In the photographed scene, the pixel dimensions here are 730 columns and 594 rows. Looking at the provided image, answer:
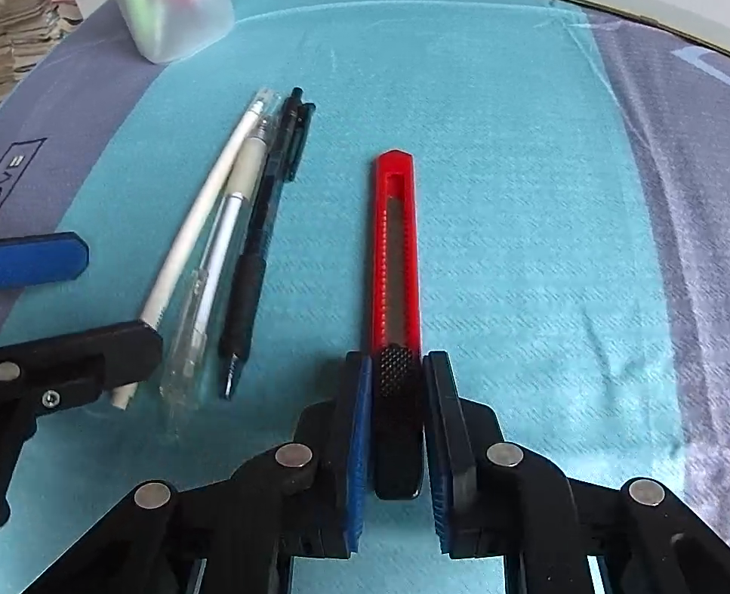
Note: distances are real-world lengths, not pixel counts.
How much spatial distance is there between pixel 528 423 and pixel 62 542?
150mm

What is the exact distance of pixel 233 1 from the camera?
10.98 inches

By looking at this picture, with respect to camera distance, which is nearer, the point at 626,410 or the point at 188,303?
the point at 626,410

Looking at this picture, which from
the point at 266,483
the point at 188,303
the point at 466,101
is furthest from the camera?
the point at 466,101

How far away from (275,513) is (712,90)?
0.266m

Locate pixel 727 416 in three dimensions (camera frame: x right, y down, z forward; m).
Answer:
(0.107, 0.040, 0.106)

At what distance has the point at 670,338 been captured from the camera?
0.122 meters

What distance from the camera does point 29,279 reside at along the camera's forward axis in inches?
5.73

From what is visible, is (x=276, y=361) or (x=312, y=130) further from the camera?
(x=312, y=130)

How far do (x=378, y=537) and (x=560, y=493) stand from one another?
2.25 inches

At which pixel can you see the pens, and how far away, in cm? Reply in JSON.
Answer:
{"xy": [249, 273], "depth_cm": 14.8}

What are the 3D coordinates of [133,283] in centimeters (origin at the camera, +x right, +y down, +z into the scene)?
(-8.7, -0.3, 16.0)

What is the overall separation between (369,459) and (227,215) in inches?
3.87

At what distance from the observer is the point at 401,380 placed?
4.89 inches

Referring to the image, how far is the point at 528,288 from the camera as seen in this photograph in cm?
13.9

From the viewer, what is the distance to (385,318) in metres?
0.138

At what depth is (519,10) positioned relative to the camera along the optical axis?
0.733 ft

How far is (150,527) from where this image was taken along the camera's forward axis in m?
0.063
